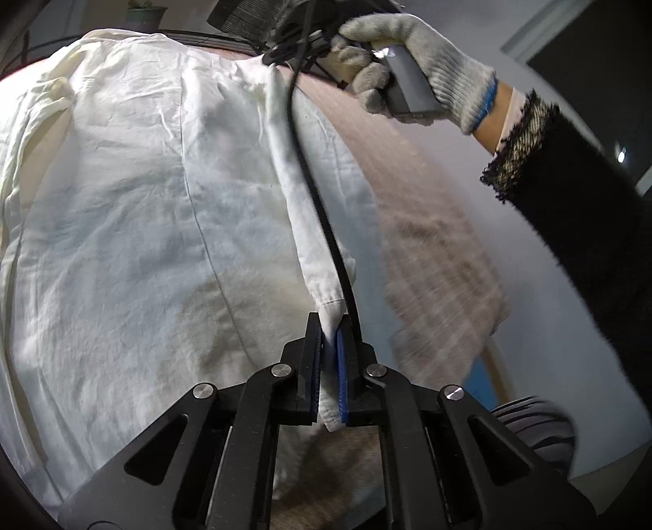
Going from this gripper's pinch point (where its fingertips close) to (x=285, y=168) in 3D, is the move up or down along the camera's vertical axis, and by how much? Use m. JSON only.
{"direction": "up", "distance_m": 0.095}

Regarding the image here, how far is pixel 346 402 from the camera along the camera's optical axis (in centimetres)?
6.9

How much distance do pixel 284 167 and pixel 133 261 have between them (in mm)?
112

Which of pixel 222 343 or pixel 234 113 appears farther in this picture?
pixel 234 113

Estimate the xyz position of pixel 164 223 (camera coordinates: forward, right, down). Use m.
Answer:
(0.131, -0.100, -0.022)

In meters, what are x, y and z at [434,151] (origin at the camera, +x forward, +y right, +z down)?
(1.036, 0.512, -0.510)

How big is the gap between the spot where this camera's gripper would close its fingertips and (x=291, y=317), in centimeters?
3.0

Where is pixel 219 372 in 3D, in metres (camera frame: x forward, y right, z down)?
(0.111, -0.055, 0.057)

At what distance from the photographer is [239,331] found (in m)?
0.129

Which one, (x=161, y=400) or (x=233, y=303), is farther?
(x=233, y=303)

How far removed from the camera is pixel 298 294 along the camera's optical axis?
16.2 centimetres

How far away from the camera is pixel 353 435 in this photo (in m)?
0.136

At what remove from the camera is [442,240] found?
1.193ft

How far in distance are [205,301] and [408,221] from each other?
0.902ft

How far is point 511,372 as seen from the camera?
80.8 cm

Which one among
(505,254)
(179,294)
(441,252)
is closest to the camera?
(179,294)

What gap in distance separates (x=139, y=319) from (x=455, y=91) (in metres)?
0.255

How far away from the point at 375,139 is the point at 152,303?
463 millimetres

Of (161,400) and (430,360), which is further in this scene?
(430,360)

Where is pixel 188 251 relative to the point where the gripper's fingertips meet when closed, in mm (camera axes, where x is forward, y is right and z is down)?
(3, -81, -40)

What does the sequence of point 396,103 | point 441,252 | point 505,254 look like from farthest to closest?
point 505,254
point 441,252
point 396,103

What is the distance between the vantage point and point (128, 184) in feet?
0.411

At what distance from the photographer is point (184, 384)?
0.099m

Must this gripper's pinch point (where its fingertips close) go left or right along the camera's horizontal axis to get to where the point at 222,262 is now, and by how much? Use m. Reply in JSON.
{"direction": "left", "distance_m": 0.062}

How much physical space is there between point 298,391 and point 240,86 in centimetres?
31.4

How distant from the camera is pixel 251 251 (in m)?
0.157

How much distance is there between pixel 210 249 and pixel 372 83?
18.4 centimetres
